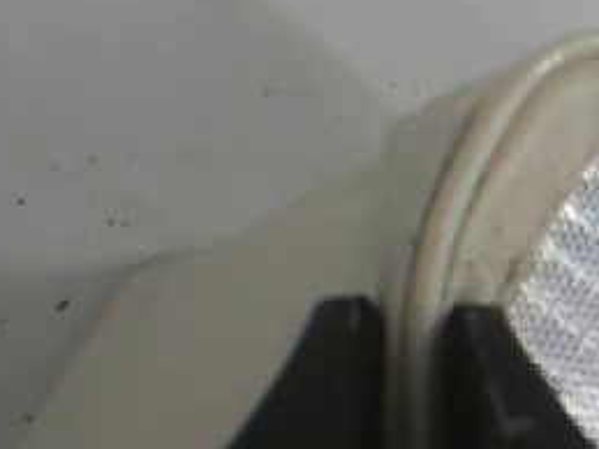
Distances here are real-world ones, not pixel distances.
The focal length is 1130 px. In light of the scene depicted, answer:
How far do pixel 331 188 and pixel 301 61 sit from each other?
0.03 meters

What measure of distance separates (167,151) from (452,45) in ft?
0.28

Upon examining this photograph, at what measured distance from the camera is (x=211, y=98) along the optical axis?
0.28 meters

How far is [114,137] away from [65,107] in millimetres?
13

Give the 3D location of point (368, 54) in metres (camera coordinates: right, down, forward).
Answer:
(0.018, -0.044, 0.292)

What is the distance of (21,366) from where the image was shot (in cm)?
25.0

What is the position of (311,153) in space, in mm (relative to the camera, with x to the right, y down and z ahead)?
(3, -17, 282)

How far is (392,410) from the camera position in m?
0.11

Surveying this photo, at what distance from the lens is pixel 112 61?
0.27 metres

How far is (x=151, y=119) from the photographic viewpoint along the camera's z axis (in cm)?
26.8

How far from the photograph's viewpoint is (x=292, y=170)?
0.917ft

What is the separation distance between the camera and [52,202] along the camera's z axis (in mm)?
257

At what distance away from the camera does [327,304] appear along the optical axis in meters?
0.12

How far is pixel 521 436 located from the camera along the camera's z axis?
0.09 metres

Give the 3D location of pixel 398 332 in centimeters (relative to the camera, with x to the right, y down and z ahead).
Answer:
(1.0, 1.1, 11.6)
